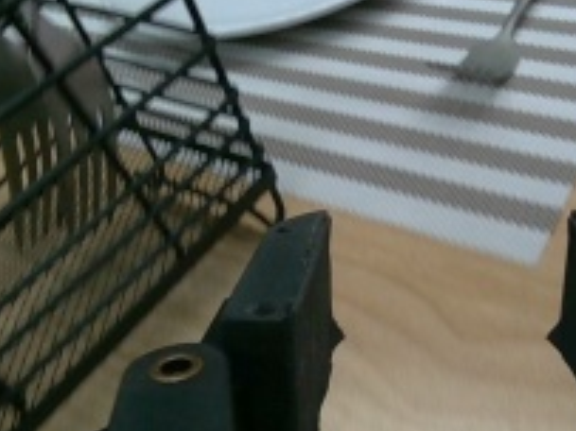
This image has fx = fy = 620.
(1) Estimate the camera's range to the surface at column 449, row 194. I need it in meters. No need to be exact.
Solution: 0.21m
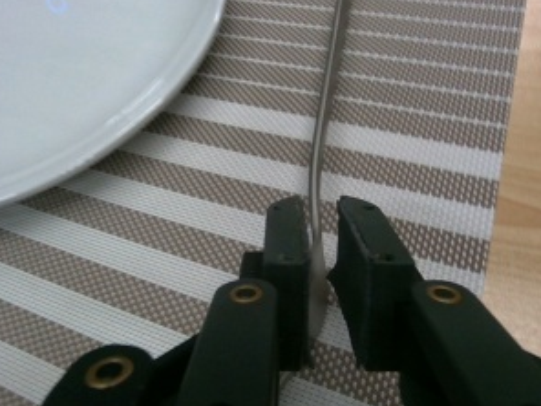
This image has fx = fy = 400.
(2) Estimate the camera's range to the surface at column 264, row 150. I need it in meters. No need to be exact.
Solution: 0.15m
